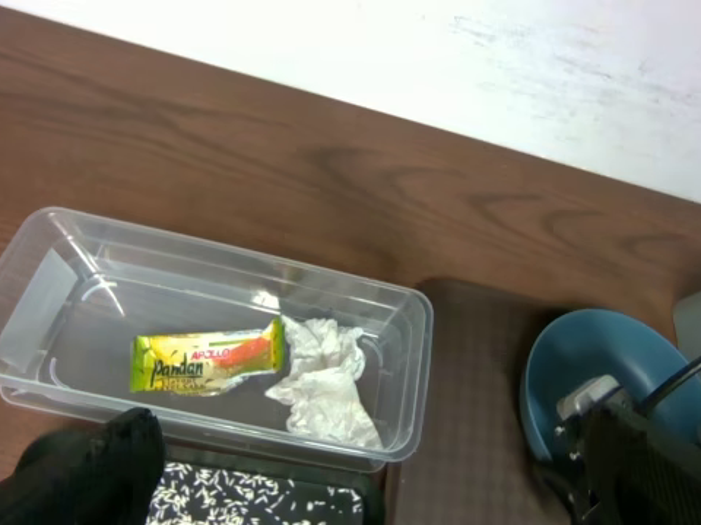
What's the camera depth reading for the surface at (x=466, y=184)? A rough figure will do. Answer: about 587 mm
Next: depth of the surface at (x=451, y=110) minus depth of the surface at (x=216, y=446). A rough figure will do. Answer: about 191 mm
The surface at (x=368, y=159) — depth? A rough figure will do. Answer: about 580 mm
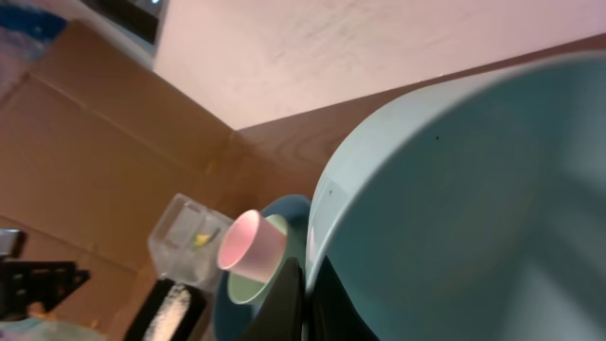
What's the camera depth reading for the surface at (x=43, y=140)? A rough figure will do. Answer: about 907 mm
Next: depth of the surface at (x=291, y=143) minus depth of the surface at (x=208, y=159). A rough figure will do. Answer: about -470 mm
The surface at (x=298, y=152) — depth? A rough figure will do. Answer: about 619 mm
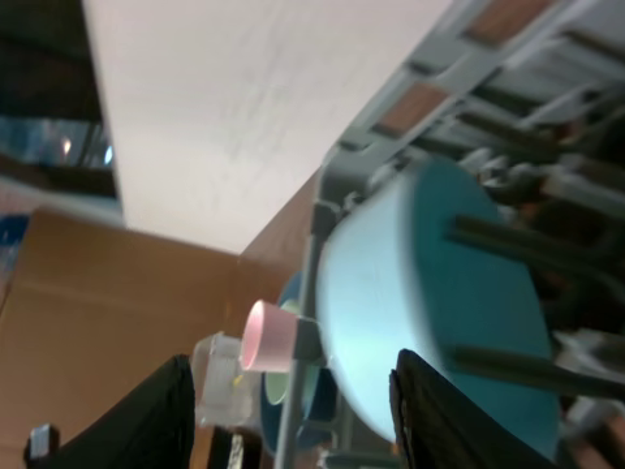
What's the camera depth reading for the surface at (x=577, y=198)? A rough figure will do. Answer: about 137 mm
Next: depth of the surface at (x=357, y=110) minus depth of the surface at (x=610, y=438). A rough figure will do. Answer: about 384 mm
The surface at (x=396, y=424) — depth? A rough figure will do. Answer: about 92 mm
